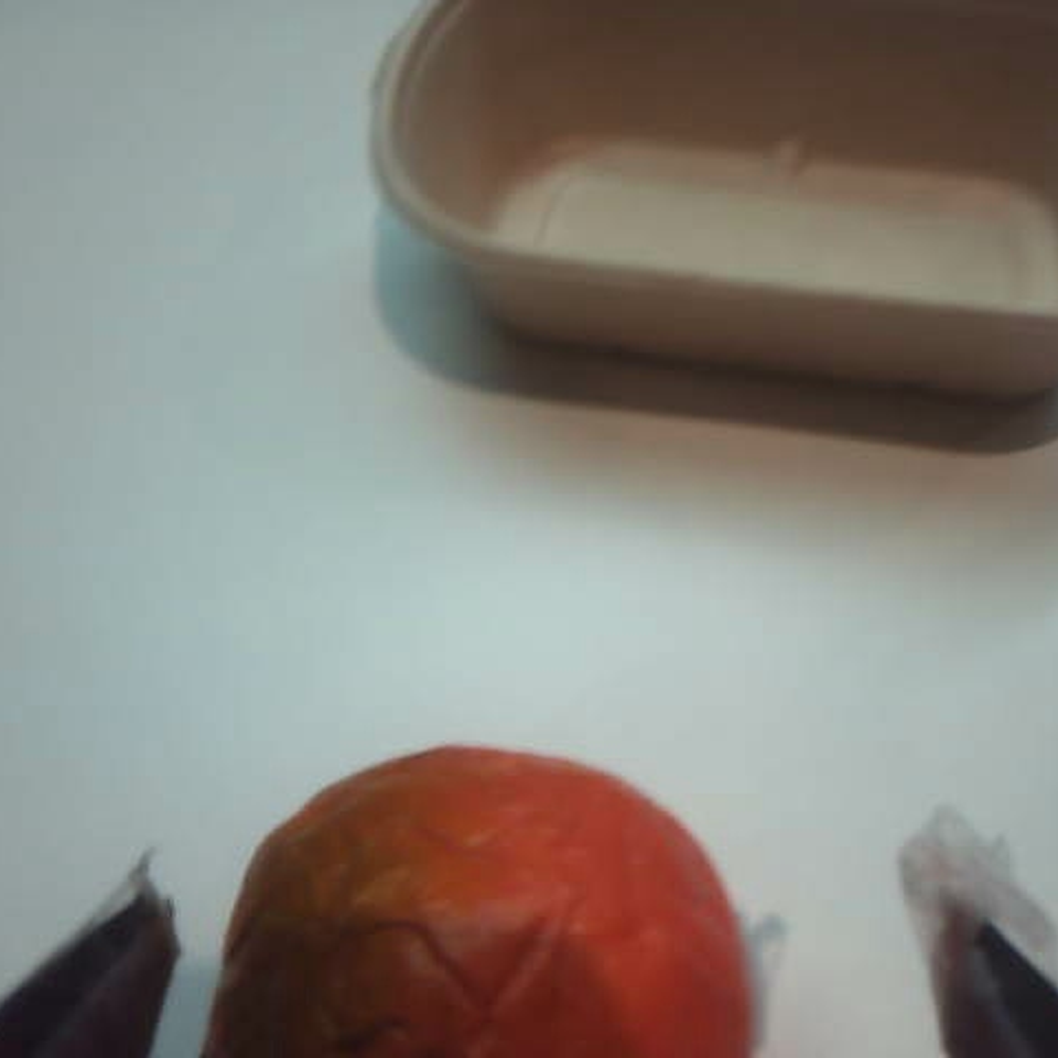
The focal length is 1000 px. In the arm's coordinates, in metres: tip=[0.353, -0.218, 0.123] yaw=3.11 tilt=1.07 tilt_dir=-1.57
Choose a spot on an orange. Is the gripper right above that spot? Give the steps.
Orange: pixel (461, 902)
Going straight down, the gripper lands at: (567, 976)
Error right in the image: about -0.013 m
Error up in the image: about 0.008 m
Image right, in the arm's axes = (cos(yaw), sin(yaw)) = (cos(3.11), sin(3.11)) = (-1.000, 0.032)
Image up, in the arm's axes = (-sin(yaw), cos(yaw)) = (-0.032, -1.000)
Move = error right * image right + error up * image up = -0.013 * (-1.000, 0.032) + 0.008 * (-0.032, -1.000) = (0.013, -0.008) m
Goal = tip + move = (0.353, -0.218) + (0.013, -0.008) = (0.366, -0.226) m
Length of the move = sqrt(0.013^2 + (-0.008)^2) = 0.015 m
Lined up (within 0.02 m)? 0.015 < 0.02, so yes
